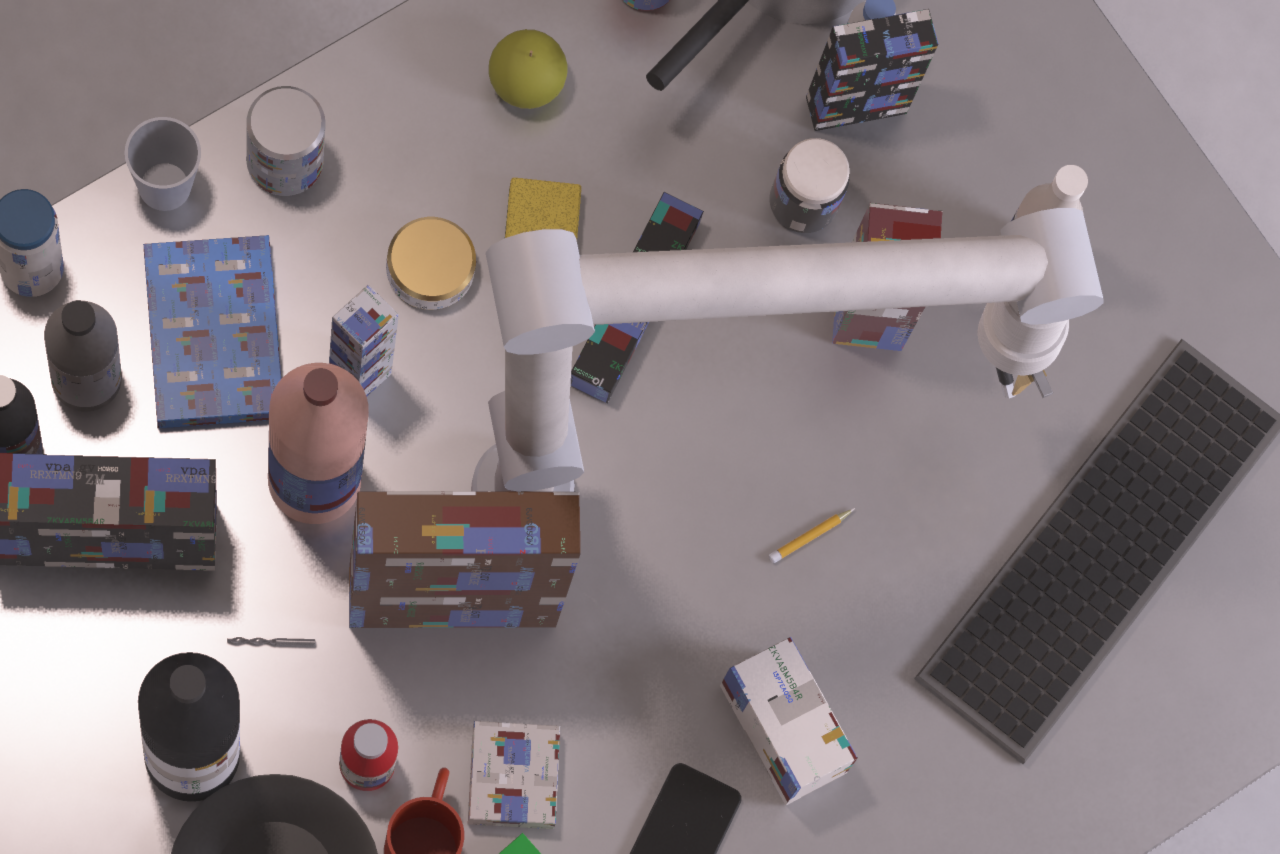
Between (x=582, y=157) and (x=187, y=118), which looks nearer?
(x=582, y=157)

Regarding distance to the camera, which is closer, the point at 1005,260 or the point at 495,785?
the point at 1005,260

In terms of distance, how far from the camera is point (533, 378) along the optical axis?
326.3 centimetres

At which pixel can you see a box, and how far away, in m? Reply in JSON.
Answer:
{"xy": [514, 775], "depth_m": 3.628}

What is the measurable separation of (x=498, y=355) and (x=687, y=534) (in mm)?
250

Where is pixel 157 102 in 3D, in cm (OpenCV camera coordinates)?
(-57.3, -38.6, 468.5)

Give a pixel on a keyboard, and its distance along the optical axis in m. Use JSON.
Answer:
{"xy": [1100, 551], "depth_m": 3.758}

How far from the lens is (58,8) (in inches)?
185.28

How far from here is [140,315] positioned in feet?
12.29

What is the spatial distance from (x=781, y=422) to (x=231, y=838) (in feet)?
2.16

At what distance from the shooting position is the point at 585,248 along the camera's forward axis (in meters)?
3.81

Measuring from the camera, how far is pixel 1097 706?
3730 millimetres

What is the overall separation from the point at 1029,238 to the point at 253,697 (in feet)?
2.83

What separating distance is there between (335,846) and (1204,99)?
5.682 feet

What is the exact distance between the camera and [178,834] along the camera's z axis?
359.4 cm

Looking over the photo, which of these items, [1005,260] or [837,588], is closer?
[1005,260]

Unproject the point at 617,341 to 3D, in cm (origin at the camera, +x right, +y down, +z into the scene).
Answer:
(-2.1, -8.1, 374.5)

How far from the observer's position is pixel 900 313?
369.9cm

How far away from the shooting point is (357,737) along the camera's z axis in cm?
354.1
